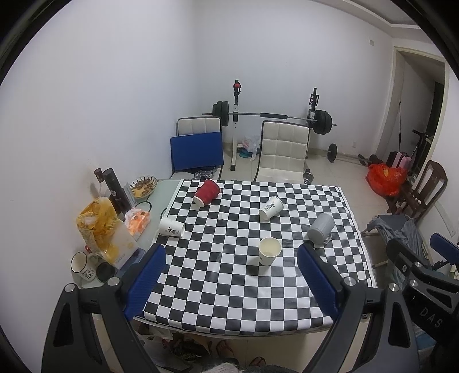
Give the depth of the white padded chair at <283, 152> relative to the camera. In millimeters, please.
The white padded chair at <283, 152> sits about 1409 mm away.

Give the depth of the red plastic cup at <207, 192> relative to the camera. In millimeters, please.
The red plastic cup at <207, 192> sits about 753 mm away.

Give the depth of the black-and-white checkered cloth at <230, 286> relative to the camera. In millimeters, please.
The black-and-white checkered cloth at <230, 286> sits about 509 mm away.

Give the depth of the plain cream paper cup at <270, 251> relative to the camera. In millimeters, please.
The plain cream paper cup at <270, 251> sits about 528 mm away.

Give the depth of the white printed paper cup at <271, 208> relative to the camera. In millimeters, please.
The white printed paper cup at <271, 208> sits about 684 mm away.

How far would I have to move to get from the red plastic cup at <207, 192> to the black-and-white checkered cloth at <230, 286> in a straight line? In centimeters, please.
39.8 cm

